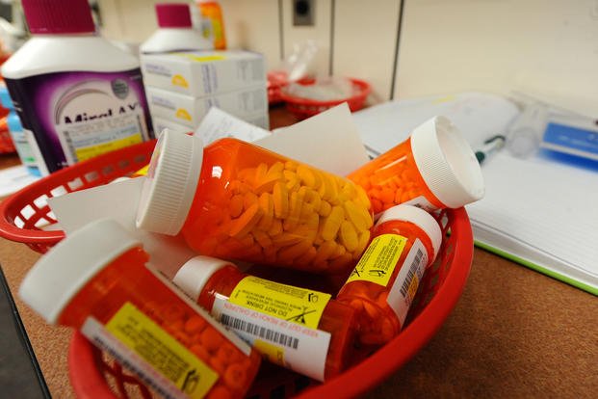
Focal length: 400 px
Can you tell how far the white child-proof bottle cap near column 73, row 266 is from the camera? 13.8 centimetres
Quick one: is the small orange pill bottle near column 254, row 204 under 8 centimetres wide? yes
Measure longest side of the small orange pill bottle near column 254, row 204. 11.2 centimetres
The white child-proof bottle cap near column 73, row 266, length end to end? 4.2 centimetres
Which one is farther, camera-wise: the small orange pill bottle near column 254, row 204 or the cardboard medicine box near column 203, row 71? the cardboard medicine box
